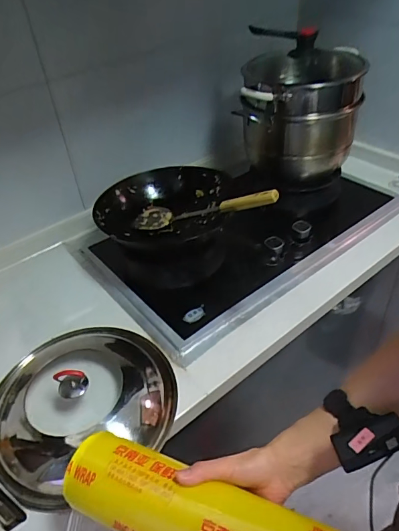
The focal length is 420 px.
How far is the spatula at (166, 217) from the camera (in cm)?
87.7
